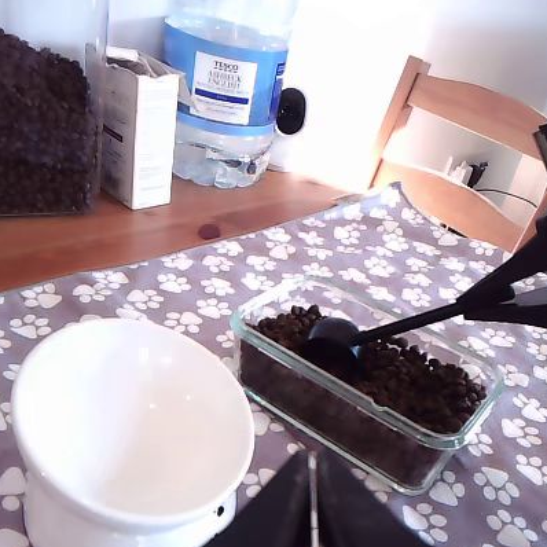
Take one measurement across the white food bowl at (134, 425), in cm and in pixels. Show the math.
Actual span ≈ 12.0 cm
Opposite edges: (26, 465), (252, 438)
Span in the image = √((252 − 26)² + (465 − 438)²) = 228 px
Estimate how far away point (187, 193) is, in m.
0.768
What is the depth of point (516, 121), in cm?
84.0
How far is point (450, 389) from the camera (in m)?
0.448
